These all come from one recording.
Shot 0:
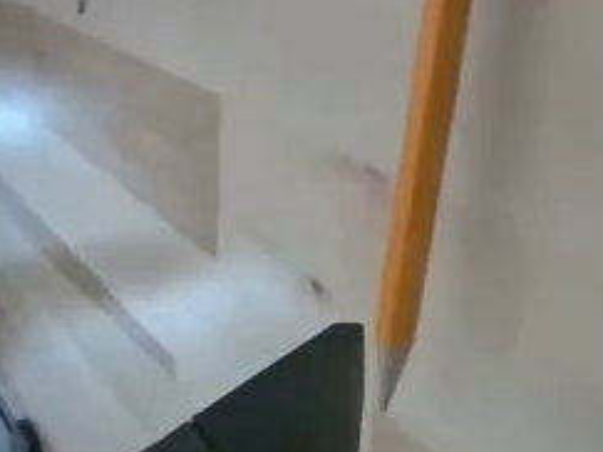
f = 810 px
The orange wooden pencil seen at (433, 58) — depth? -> around 123 millimetres
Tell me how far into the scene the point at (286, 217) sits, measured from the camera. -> around 197 millimetres
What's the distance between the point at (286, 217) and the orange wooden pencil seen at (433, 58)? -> around 80 millimetres
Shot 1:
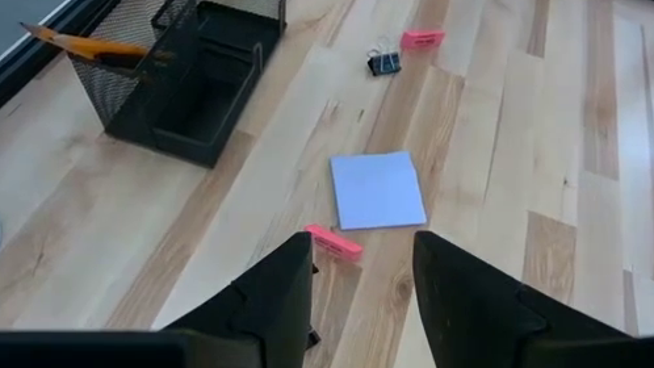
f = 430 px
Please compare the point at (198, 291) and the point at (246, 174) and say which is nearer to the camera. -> the point at (198, 291)
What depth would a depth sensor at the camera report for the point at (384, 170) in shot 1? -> around 398 millimetres
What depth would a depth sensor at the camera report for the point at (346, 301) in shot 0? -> around 180 millimetres
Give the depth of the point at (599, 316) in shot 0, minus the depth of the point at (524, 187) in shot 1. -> -295 millimetres
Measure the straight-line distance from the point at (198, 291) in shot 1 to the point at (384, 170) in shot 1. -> around 192 millimetres
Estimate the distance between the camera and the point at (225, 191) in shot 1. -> around 369 millimetres
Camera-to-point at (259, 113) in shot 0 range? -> around 201 millimetres
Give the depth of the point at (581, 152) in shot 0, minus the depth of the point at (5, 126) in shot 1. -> -254 millimetres
